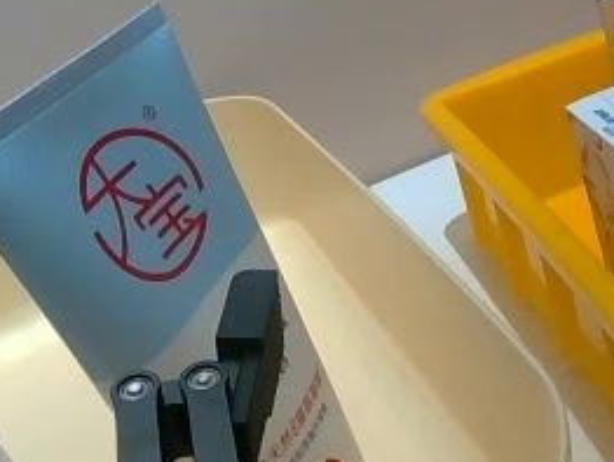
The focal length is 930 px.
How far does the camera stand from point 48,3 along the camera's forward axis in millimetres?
437

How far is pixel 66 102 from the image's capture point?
0.217 meters

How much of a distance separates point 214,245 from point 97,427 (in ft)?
0.612

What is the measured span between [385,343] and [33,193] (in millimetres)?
193

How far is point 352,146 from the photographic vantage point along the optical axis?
505 millimetres

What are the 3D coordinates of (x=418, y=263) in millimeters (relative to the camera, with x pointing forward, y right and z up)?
(298, 36, -10)

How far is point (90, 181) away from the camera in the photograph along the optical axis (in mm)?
218

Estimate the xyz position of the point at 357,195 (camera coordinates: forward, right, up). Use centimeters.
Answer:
(34.4, 1.9, 1.3)

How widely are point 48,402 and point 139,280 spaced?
0.225m

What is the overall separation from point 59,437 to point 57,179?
0.220m

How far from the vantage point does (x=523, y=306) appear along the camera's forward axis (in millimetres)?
372

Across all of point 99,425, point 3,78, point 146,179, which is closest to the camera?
point 146,179

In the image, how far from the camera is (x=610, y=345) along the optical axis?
0.269m

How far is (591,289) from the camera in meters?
0.257

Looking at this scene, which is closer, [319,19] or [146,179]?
[146,179]

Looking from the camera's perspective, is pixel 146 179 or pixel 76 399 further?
pixel 76 399

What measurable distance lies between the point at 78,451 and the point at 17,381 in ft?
0.229

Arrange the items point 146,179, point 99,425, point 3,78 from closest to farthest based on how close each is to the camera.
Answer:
1. point 146,179
2. point 99,425
3. point 3,78

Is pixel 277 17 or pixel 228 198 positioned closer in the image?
pixel 228 198

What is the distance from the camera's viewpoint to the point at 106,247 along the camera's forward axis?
0.714 feet

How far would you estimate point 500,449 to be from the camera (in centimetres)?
28.4

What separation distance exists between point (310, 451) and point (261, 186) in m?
0.236

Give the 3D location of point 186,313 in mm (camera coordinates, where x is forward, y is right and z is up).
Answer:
(232, -28, -19)
